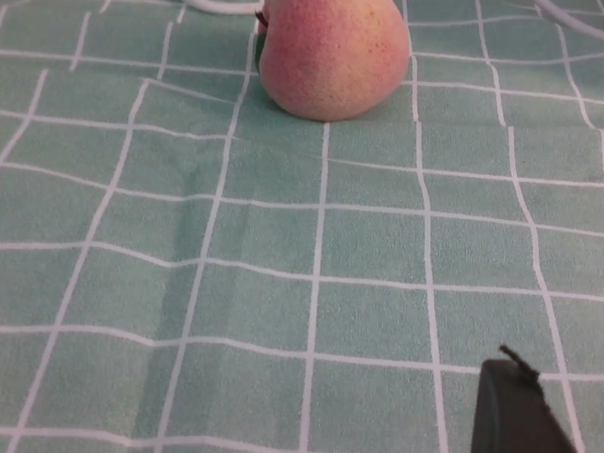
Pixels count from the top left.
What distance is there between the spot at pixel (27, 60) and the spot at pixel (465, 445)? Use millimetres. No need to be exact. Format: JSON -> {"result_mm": 276}
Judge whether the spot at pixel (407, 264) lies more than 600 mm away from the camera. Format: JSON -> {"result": false}
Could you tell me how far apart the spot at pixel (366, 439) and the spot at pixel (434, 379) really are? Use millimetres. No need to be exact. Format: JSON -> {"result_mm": 35}
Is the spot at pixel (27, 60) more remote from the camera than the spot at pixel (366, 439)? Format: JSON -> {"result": true}
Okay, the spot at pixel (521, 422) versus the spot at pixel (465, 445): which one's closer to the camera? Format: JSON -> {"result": "spot at pixel (521, 422)"}
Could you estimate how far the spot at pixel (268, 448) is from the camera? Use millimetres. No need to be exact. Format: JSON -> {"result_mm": 210}
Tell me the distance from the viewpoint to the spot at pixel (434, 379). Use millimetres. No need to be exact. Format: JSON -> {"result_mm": 235}
